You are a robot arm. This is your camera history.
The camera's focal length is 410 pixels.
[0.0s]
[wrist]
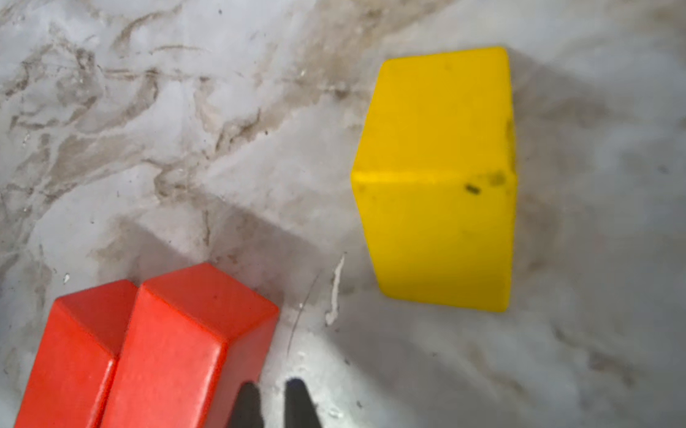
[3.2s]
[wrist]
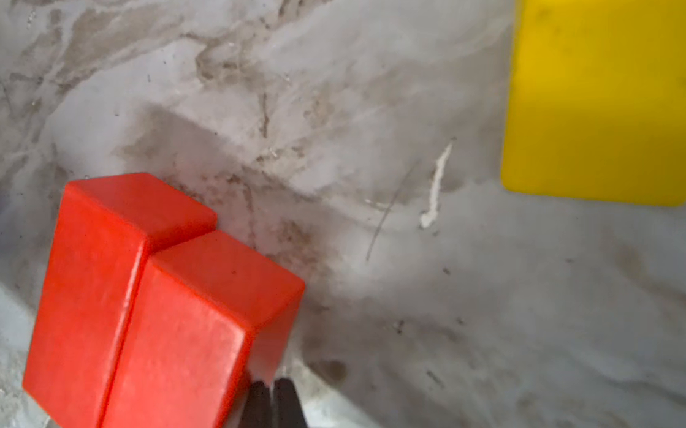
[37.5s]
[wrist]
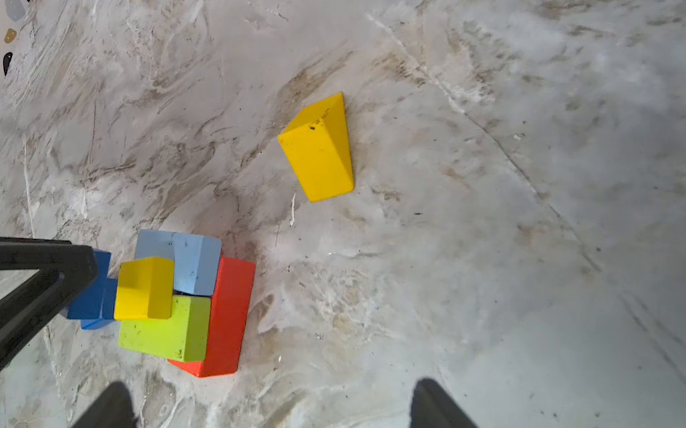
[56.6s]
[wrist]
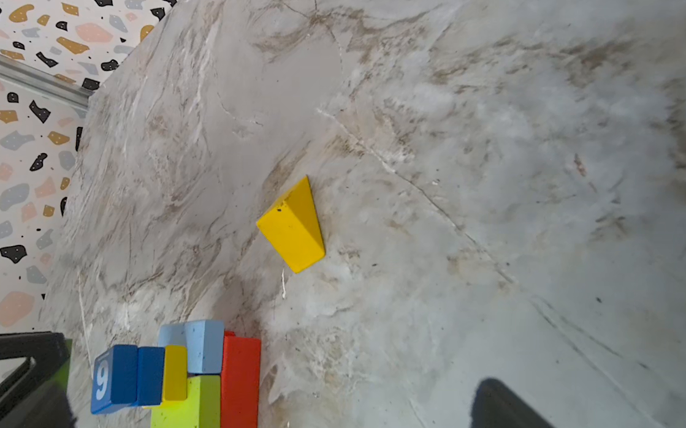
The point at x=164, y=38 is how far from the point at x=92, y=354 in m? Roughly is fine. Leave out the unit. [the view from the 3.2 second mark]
0.08

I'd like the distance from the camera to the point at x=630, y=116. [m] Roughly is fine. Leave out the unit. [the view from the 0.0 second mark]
0.10

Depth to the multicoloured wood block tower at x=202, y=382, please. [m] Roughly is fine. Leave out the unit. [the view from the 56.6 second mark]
0.25

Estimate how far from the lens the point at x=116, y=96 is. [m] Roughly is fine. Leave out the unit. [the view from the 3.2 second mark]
0.12

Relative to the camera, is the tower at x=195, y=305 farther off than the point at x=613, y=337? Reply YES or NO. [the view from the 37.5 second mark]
YES

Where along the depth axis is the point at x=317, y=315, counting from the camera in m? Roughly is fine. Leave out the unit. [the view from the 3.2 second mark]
0.11

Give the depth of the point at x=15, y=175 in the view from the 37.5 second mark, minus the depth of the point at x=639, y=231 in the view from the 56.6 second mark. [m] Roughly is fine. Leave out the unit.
0.29

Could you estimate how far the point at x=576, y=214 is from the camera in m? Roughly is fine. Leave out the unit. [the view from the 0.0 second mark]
0.10

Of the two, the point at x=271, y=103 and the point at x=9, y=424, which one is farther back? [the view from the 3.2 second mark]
point at x=9, y=424

